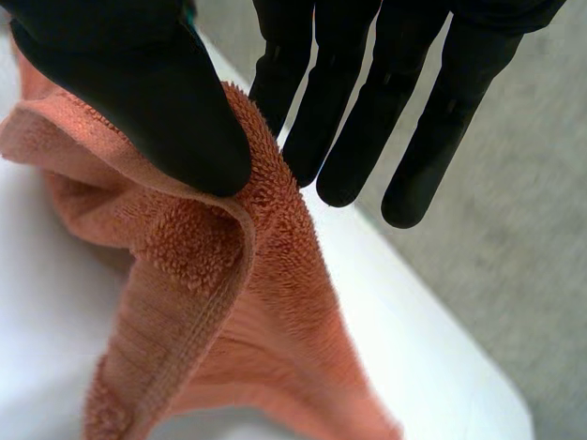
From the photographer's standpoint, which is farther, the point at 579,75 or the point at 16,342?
the point at 579,75

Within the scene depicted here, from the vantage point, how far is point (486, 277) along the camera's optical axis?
2.137 ft

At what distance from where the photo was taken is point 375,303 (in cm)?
52.4

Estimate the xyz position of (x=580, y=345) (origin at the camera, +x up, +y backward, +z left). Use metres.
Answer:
(-0.203, -0.596, -0.464)

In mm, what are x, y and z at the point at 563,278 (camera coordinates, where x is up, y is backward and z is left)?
(-94, -594, -435)

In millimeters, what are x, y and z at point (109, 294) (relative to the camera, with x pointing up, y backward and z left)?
(-55, -273, 137)

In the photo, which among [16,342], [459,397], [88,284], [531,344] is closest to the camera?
[16,342]

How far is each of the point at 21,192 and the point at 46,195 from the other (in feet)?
0.056

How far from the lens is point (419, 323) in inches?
22.51

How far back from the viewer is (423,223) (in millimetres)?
692

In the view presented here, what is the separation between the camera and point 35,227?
27.1 cm

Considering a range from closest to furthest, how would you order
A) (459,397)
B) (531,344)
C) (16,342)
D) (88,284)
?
(16,342), (88,284), (459,397), (531,344)

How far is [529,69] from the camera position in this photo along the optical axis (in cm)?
57.6

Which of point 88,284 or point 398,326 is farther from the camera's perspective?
point 398,326

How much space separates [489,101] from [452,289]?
334mm

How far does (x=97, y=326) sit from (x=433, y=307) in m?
0.565

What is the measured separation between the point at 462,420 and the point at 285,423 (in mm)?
294

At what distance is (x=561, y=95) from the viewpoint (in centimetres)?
56.1

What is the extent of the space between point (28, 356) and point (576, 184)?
70.4 centimetres

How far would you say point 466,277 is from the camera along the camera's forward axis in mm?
668

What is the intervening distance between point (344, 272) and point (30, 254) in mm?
375

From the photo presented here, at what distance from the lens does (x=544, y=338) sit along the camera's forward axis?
2.033 feet

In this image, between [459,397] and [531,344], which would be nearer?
[459,397]
